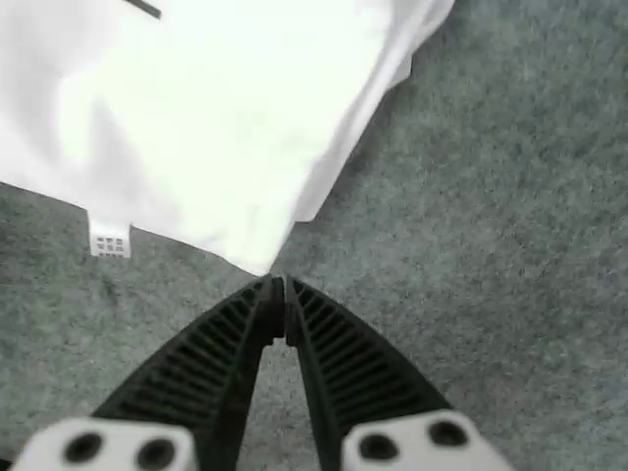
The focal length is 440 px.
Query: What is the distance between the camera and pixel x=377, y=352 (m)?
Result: 0.100
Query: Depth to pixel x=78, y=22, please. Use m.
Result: 0.162
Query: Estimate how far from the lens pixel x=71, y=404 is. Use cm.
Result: 24.2
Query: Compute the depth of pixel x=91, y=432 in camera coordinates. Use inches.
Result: 2.9
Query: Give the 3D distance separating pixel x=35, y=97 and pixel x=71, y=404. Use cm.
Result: 16.3
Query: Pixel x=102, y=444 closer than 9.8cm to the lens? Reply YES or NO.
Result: YES
